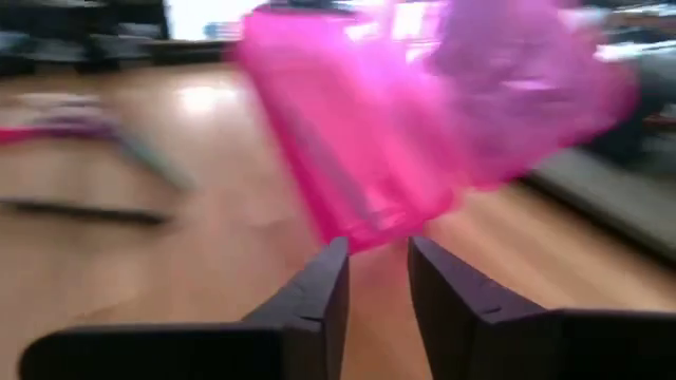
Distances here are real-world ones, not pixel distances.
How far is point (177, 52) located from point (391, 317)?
2.039ft

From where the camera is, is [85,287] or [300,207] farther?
[300,207]

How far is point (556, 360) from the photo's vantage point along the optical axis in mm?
41

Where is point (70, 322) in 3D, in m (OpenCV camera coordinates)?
(-0.168, 0.080, 0.208)

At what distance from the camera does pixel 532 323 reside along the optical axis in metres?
0.04

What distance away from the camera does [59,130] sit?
382mm

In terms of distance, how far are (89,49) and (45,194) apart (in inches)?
13.86

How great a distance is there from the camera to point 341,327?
8.2 centimetres

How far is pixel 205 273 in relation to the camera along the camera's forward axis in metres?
0.25

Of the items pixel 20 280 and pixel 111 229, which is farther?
pixel 111 229

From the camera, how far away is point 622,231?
0.32 m

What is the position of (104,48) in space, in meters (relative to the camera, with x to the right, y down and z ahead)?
(-0.385, -0.230, 0.543)

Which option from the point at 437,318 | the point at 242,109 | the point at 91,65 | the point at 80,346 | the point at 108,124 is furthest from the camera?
the point at 91,65

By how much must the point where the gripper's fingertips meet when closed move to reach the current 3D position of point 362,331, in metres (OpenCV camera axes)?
(0.001, 0.072, 0.113)

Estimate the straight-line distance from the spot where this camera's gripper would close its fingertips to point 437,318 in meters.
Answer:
0.04

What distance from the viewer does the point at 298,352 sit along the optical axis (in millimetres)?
42

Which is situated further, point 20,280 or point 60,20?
point 60,20

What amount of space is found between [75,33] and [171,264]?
0.50m

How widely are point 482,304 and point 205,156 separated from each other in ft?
1.21

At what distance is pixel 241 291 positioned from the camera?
0.782 feet

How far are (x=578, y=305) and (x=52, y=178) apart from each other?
46.6 cm

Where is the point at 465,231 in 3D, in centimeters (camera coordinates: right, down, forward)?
(11.0, 3.6, 31.4)

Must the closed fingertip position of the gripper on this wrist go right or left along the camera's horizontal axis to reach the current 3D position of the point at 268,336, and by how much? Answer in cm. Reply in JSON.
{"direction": "left", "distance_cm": 1.8}

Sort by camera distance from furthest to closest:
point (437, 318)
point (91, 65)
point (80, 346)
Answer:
point (91, 65), point (437, 318), point (80, 346)

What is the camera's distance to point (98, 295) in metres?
0.23

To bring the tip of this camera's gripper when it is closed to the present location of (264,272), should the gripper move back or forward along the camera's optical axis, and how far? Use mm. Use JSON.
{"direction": "forward", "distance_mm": 144}

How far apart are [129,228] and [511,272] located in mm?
312
